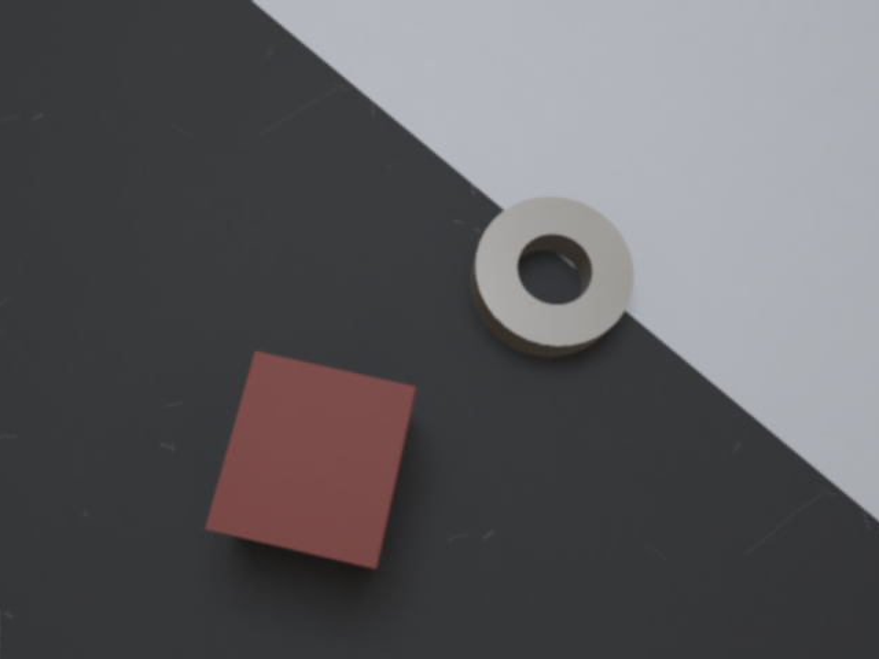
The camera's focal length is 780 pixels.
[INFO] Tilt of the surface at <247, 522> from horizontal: 0 deg
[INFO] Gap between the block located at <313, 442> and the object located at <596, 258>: 5 centimetres
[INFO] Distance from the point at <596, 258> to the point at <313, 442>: 15 centimetres
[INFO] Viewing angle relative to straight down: 16 deg
